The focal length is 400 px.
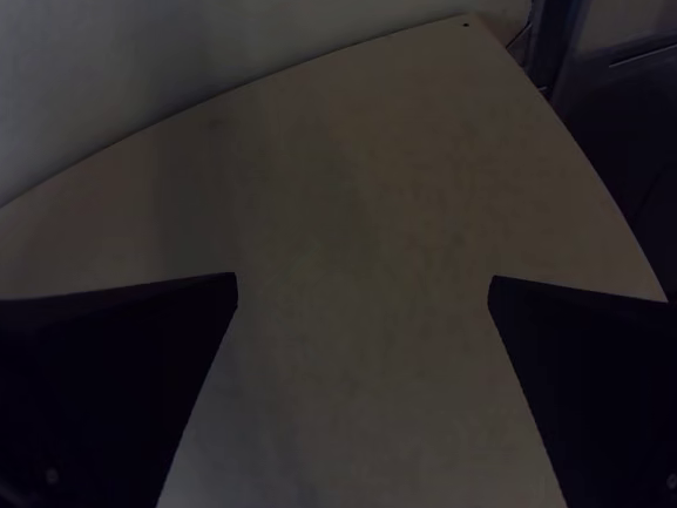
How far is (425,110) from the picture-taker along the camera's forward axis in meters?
0.349

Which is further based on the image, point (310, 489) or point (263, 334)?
point (263, 334)

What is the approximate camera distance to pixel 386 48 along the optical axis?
38.4cm

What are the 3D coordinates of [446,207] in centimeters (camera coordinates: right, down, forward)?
(8.7, -3.7, 31.5)

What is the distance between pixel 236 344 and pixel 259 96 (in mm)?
248

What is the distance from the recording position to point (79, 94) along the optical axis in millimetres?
353

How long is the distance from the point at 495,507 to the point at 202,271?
300mm

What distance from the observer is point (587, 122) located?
1.158m

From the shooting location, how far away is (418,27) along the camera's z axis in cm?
38.8

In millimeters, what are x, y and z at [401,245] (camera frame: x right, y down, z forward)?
(49, -6, 312)

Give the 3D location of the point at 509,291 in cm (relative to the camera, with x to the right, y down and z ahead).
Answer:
(4.3, 1.1, 9.7)

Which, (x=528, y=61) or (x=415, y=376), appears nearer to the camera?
(x=415, y=376)

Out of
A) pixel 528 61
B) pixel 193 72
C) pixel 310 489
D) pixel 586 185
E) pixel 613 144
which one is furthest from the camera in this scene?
pixel 613 144

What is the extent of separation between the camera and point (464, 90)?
1.143 ft

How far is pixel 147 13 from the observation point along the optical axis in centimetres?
30.1

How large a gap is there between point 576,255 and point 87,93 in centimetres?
50.4

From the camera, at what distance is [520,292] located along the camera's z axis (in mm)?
91

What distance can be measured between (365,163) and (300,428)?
224 mm

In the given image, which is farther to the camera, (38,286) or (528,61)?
(528,61)

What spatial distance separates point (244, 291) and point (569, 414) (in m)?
0.282

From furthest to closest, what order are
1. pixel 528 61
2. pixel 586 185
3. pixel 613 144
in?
pixel 613 144, pixel 528 61, pixel 586 185

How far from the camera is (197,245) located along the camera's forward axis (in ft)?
1.132

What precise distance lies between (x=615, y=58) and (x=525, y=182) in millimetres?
481
